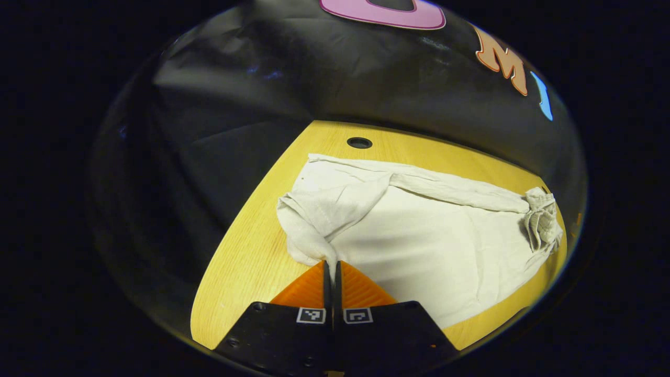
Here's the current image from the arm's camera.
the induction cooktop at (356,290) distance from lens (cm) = not in view
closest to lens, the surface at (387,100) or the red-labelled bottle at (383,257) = red-labelled bottle not found
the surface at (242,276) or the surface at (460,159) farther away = surface at (460,159)
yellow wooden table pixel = (251,262)
